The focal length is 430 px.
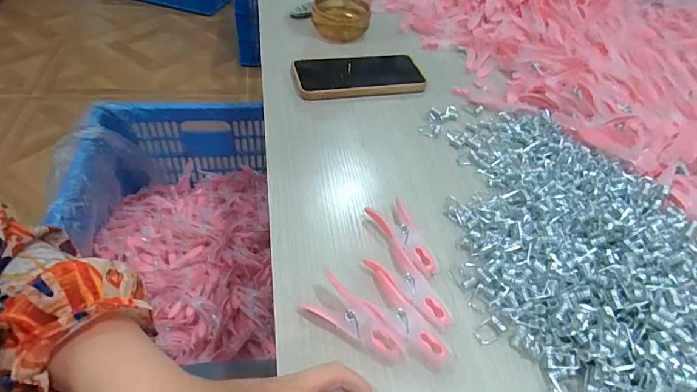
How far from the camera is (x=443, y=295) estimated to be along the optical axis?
328 mm

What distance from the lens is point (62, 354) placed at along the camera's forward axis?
0.835 ft

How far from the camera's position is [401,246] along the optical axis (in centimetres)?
35.0

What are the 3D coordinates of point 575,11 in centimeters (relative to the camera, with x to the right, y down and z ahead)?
(32.1, -26.1, 60.1)

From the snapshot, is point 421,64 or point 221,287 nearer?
point 421,64

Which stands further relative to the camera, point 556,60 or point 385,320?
point 556,60

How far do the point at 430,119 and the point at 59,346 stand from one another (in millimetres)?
392

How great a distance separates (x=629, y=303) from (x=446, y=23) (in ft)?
1.54

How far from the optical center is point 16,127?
1.47 m

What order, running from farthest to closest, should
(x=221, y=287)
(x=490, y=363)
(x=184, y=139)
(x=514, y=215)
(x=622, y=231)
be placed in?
(x=184, y=139)
(x=221, y=287)
(x=514, y=215)
(x=622, y=231)
(x=490, y=363)

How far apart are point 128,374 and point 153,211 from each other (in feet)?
2.67

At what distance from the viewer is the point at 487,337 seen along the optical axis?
31.3 cm

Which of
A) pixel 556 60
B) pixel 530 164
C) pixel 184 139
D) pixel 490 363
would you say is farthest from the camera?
pixel 184 139

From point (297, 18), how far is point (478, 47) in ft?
0.87

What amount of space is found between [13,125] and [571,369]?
1810mm

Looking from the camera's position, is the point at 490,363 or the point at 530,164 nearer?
the point at 490,363

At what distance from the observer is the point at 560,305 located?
312 millimetres

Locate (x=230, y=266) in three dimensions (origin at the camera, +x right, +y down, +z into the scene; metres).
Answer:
(-0.222, 0.133, 0.801)

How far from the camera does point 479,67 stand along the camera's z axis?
57.1 cm

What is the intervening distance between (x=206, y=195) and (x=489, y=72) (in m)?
0.70

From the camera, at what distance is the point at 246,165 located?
3.775 feet

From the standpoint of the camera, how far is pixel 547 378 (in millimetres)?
294

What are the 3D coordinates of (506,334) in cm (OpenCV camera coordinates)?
(11.7, 10.2, 31.4)
